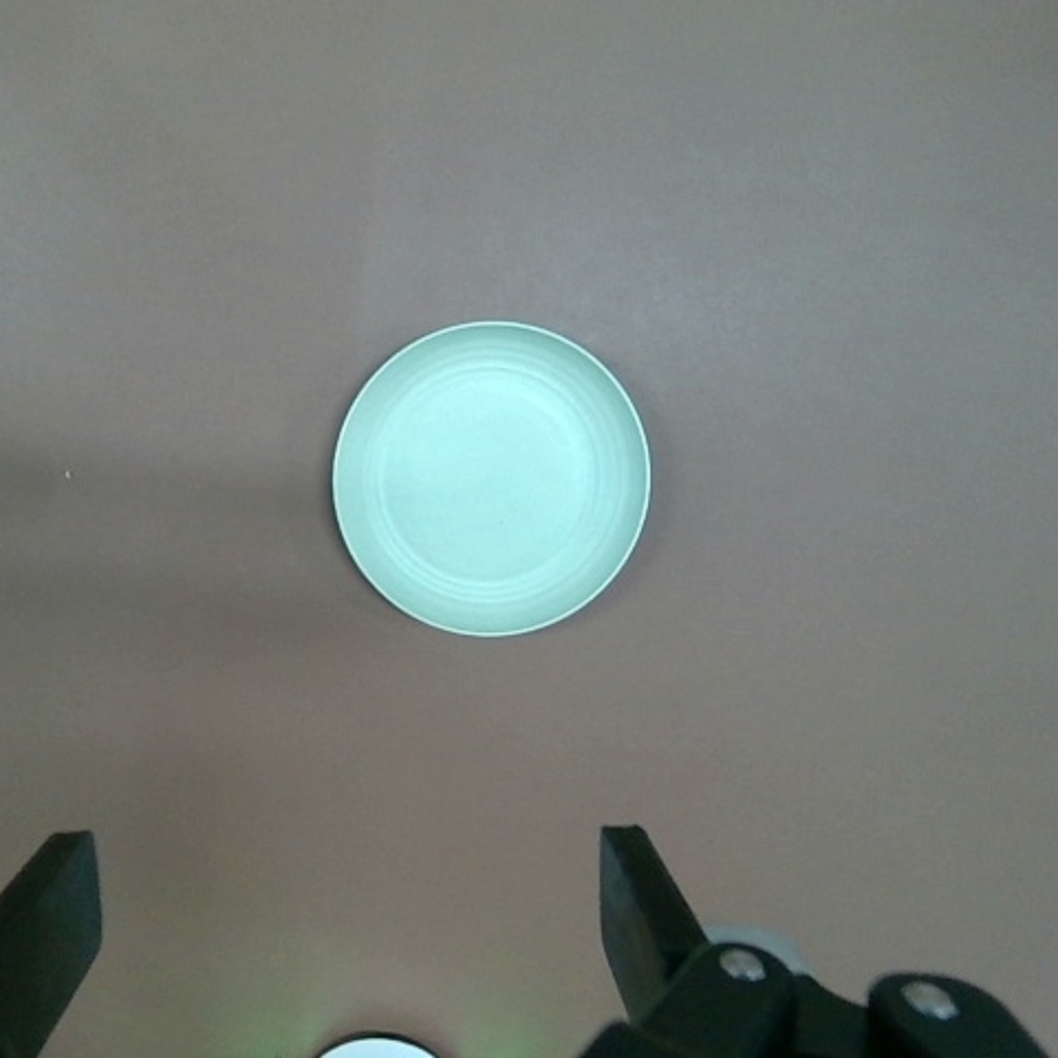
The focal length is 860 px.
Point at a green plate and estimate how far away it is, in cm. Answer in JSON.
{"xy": [492, 481], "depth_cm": 62.0}
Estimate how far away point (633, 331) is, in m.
0.600
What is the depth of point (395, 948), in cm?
70.1
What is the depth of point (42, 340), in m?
0.622
